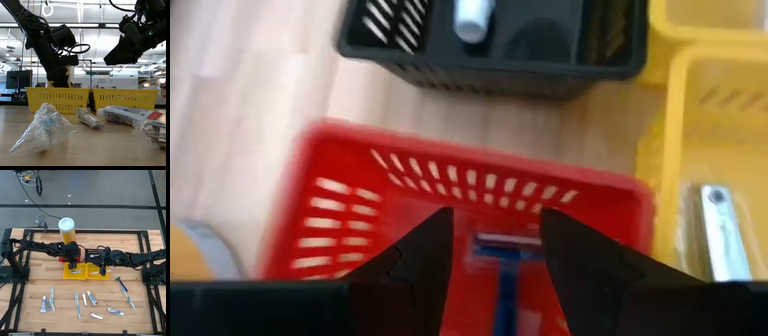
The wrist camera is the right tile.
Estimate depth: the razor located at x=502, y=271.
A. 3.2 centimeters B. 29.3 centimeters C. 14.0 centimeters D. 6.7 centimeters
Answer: C.
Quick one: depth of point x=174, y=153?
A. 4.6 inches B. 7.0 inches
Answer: B.
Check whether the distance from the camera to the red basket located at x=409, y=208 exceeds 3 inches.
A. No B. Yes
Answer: B.
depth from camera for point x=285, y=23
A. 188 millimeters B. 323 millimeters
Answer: A.
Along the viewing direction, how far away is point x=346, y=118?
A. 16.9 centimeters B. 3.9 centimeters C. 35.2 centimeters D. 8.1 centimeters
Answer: A.
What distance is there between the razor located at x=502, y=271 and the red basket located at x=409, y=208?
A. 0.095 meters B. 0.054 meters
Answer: B.
